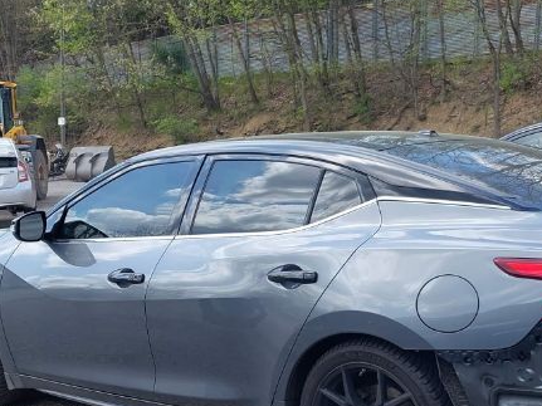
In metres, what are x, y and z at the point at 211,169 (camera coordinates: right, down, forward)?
(-0.29, -0.16, 4.33)

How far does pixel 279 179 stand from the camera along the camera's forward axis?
4.05m

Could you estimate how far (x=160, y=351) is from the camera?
4.19m

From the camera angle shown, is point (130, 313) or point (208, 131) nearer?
point (130, 313)

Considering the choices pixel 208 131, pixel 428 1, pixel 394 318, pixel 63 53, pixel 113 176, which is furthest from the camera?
pixel 63 53

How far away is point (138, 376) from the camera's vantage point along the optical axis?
14.2 feet

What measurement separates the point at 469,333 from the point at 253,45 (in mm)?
27863

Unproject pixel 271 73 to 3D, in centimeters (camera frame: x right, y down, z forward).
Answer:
(2, -443, 3055)

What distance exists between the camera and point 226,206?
417 centimetres

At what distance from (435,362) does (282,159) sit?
1.29 m

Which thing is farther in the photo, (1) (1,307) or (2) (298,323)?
(1) (1,307)

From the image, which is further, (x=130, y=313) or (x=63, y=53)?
(x=63, y=53)

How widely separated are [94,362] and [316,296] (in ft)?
5.03

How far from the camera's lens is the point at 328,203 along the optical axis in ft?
12.5

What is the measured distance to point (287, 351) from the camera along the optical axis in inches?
144

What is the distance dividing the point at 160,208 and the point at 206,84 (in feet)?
92.8

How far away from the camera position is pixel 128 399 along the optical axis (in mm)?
4433

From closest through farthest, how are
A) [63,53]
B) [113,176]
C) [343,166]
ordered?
1. [343,166]
2. [113,176]
3. [63,53]

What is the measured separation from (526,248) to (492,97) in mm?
19839

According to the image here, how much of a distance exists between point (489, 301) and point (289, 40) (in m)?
23.9

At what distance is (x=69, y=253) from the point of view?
476 cm

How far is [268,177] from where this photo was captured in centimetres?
409

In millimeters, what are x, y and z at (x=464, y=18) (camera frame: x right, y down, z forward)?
(4815, -4587, 21904)
